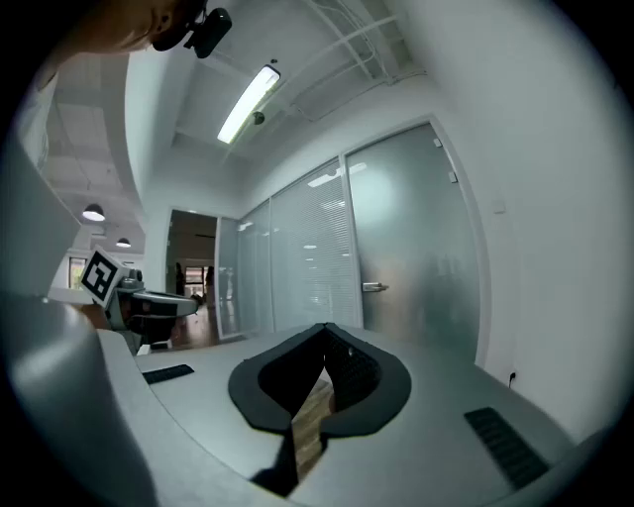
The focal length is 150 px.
is the camera less than 0.5 m away from the spot at <398, 217> No
is the camera less than 1.6 m away from the spot at <373, 310> Yes
is the camera less than 1 m away from the spot at <212, 185> No
is the camera less than 5 m away from the spot at <239, 243> Yes
is the camera less than 2.4 m away from the spot at <330, 154> Yes
is the camera less than 2 m away from the spot at <365, 266> Yes
Depth of the spot at <266, 201> from the viewer? In m, please. 2.02 m
